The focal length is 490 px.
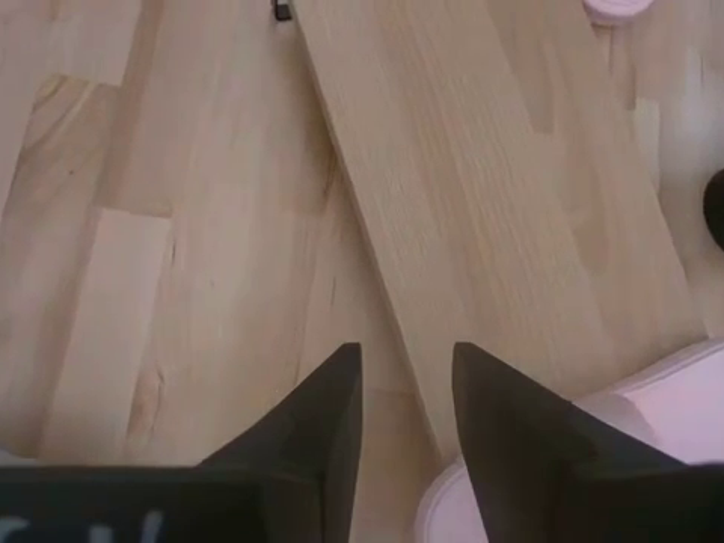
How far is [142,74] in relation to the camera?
1.026 ft

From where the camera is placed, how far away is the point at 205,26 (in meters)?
0.326

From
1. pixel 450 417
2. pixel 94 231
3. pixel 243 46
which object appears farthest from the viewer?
pixel 243 46

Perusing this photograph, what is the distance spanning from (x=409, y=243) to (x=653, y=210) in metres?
0.167

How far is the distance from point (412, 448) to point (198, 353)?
146mm

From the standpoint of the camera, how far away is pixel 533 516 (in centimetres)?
6.7

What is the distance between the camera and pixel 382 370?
31.4 centimetres

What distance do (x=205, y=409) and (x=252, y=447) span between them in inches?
9.83

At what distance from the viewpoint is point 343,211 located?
1.066 feet

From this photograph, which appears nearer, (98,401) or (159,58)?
(98,401)

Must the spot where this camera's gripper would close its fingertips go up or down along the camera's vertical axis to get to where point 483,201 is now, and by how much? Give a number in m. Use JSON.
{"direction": "up", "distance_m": 0.060}

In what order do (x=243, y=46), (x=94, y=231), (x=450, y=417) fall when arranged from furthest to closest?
(x=243, y=46)
(x=94, y=231)
(x=450, y=417)

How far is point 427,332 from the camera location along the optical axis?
0.885 ft

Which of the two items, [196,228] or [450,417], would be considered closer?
[450,417]

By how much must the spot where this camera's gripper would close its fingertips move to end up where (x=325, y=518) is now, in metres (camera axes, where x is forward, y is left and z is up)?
(-0.051, 0.016, -0.011)

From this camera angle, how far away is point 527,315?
0.283 metres

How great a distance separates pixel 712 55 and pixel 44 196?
1.701 ft

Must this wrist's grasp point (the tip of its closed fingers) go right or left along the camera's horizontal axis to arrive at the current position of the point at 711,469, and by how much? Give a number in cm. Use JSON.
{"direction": "right", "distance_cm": 1.6}

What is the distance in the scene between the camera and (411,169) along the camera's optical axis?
28.0 centimetres

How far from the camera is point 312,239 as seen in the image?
0.318 metres

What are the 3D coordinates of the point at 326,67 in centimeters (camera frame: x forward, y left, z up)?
(27.7, 2.0, 11.6)

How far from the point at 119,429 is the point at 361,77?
24.5 centimetres

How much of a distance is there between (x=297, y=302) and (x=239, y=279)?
0.128 ft

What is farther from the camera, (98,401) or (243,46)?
(243,46)

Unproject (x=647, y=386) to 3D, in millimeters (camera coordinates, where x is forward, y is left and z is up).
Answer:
(260, -155, -62)

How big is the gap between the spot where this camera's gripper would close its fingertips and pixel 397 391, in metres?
0.213

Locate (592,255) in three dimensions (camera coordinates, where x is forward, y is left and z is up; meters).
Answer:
(0.297, -0.141, 0.010)
